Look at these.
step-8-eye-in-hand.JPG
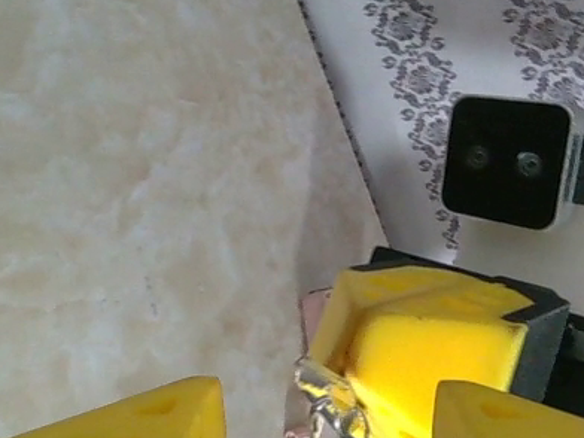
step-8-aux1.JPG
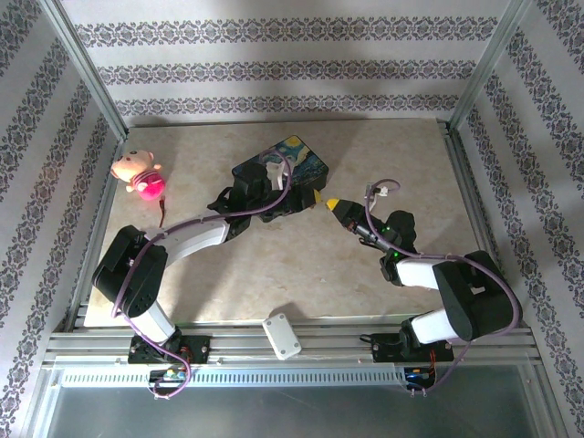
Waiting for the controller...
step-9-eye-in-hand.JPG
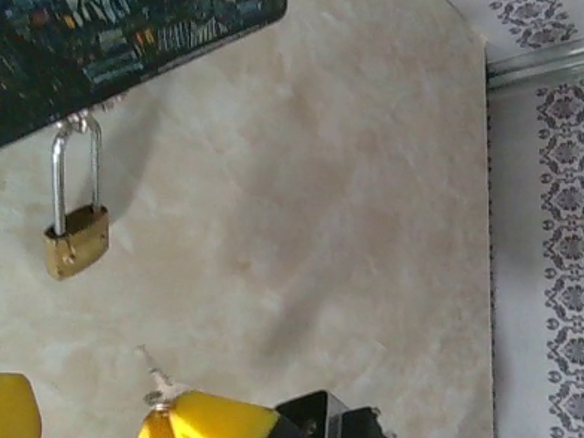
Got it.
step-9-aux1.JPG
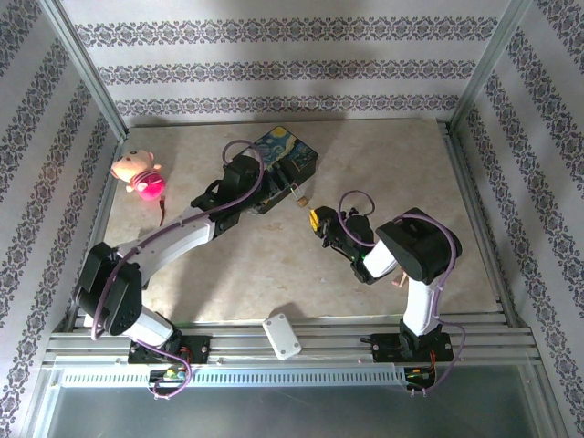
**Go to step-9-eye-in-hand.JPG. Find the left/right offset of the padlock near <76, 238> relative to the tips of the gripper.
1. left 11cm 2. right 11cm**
1

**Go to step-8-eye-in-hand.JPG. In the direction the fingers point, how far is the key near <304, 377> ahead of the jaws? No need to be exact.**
4cm

